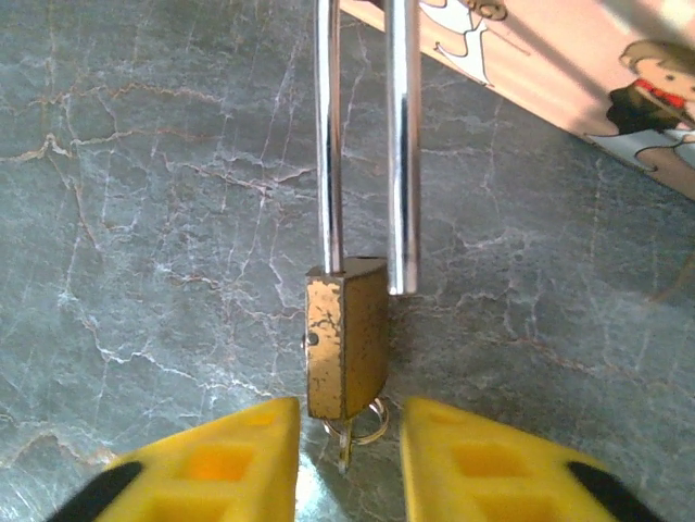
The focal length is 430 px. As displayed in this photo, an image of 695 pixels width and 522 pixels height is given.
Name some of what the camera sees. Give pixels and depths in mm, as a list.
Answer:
- shackle (402, 143): 57 mm
- worktop (142, 218): 127 mm
- key (358, 427): 101 mm
- padlock (345, 338): 76 mm

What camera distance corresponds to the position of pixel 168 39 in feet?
0.429

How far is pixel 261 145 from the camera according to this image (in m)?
0.117

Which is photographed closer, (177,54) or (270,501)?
(270,501)

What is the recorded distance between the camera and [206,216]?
12.0 cm

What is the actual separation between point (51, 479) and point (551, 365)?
5.77 inches

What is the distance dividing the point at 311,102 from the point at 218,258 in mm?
49

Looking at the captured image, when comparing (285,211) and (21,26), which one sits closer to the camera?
(285,211)

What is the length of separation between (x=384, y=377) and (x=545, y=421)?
0.035 metres

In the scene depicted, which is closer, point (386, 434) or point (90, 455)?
point (386, 434)

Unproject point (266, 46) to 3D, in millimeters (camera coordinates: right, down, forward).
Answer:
(-24, -60, 119)

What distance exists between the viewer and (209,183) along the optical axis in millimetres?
121

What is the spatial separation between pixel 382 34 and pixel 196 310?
89mm

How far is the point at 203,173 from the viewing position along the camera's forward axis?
0.122 m

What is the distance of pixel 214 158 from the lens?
121 mm

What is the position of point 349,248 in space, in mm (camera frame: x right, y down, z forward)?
(-1, -2, 106)

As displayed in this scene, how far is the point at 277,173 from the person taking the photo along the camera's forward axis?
4.50 inches

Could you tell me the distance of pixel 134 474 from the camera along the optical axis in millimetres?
62
